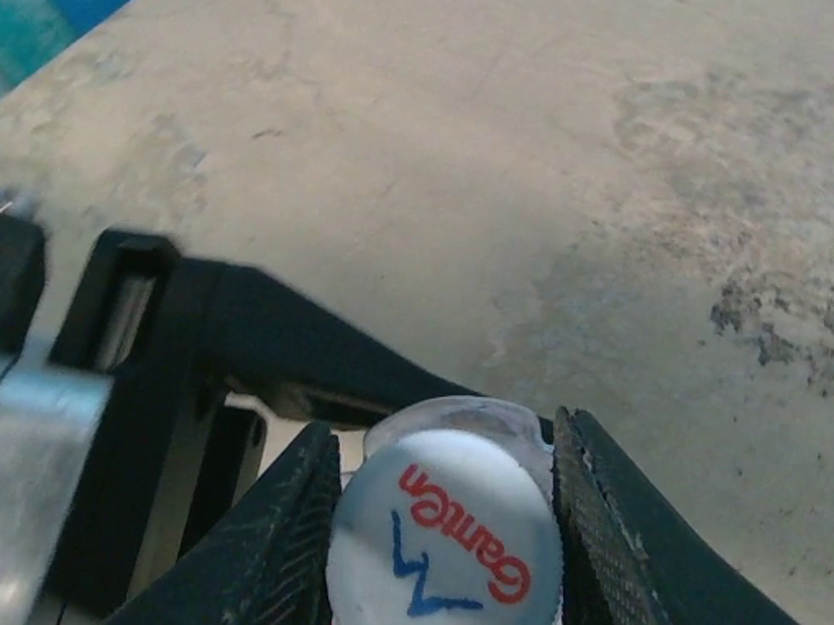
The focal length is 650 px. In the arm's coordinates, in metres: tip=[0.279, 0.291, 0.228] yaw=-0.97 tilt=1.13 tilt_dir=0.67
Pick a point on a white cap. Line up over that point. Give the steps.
White cap: at (442, 543)
Where the gripper would land: (448, 449)
Gap right in the image: about 0.001 m
Gap up in the image: about -0.014 m
Image right, in the arm's axes = (cos(yaw), sin(yaw)) = (cos(-0.97), sin(-0.97)) = (0.565, -0.825)
Image up, in the arm's axes = (-sin(yaw), cos(yaw)) = (0.825, 0.565)
Move = gap right * image right + gap up * image up = 0.001 * (0.565, -0.825) + (-0.014) * (0.825, 0.565) = (-0.011, -0.009) m
New position = tip + move = (0.279, 0.291) + (-0.011, -0.009) = (0.268, 0.282) m
Distance to move = sqrt((-0.011)^2 + (-0.009)^2) = 0.014 m
Lined up to begin with (within 0.02 m)? 0.014 < 0.02, so yes
